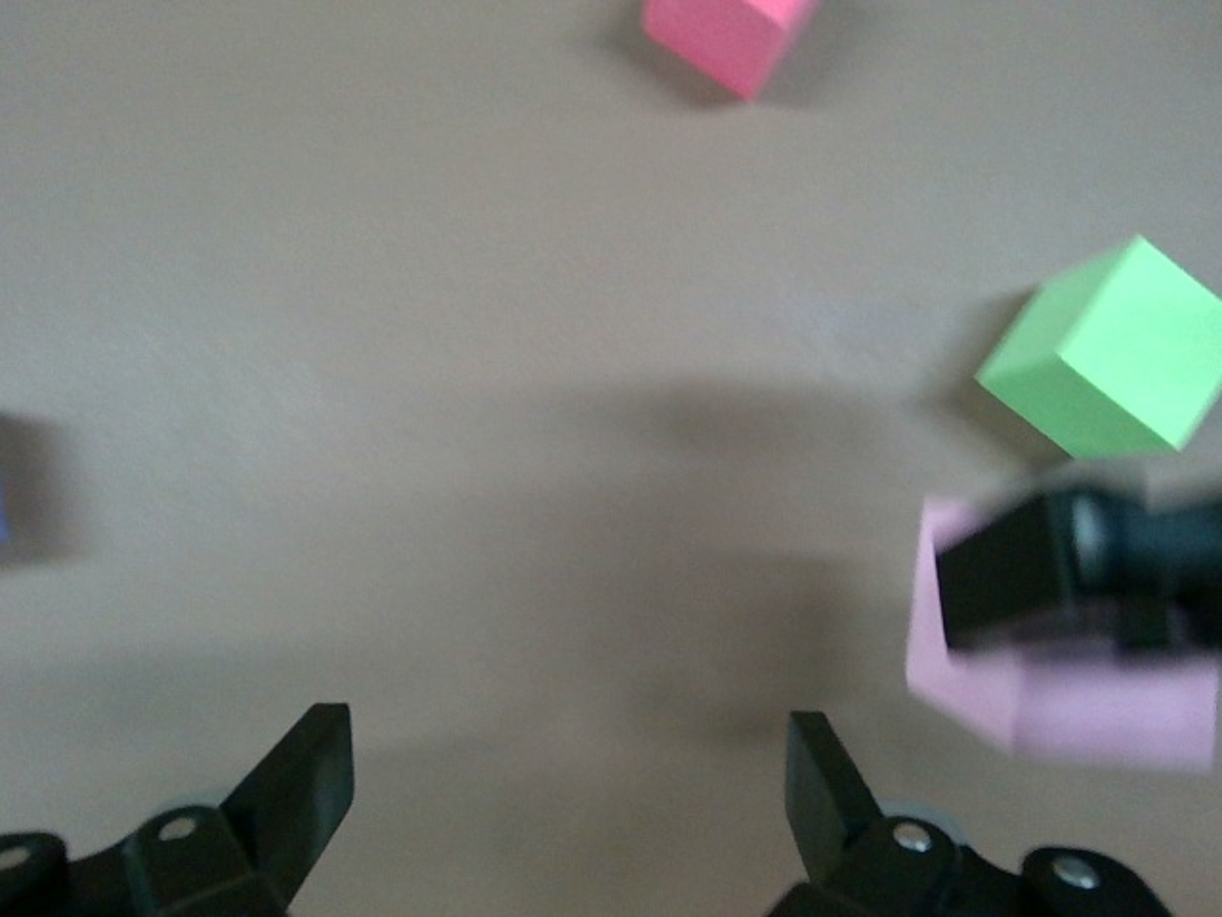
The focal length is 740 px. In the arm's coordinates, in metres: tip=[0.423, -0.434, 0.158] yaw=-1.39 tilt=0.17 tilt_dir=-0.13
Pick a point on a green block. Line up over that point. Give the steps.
Green block: pixel (1106, 350)
Spot straight below the gripper: (576, 635)
Error right in the image: about 0.210 m
Error up in the image: about 0.112 m
Image right, in the arm's axes = (cos(yaw), sin(yaw)) = (cos(-1.39), sin(-1.39)) = (0.180, -0.984)
Image up, in the arm's axes = (-sin(yaw), cos(yaw)) = (0.984, 0.180)
Move = error right * image right + error up * image up = 0.210 * (0.180, -0.984) + 0.112 * (0.984, 0.180) = (0.148, -0.186) m
Target = tip + move = (0.423, -0.434) + (0.148, -0.186) = (0.571, -0.620) m
Length of the move = sqrt(0.148^2 + (-0.186)^2) = 0.238 m
Lined up already (within 0.02 m)? 0.238 >= 0.02, so no
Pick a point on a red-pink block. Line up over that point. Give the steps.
Red-pink block: pixel (726, 35)
Spot straight below the gripper: (576, 635)
Error right in the image: about 0.068 m
Error up in the image: about 0.255 m
Image right, in the arm's axes = (cos(yaw), sin(yaw)) = (cos(-1.39), sin(-1.39)) = (0.180, -0.984)
Image up, in the arm's axes = (-sin(yaw), cos(yaw)) = (0.984, 0.180)
Move = error right * image right + error up * image up = 0.068 * (0.180, -0.984) + 0.255 * (0.984, 0.180) = (0.263, -0.021) m
Target = tip + move = (0.423, -0.434) + (0.263, -0.021) = (0.686, -0.455) m
Length of the move = sqrt(0.263^2 + (-0.021)^2) = 0.264 m
Lined up already (within 0.02 m)? 0.264 >= 0.02, so no
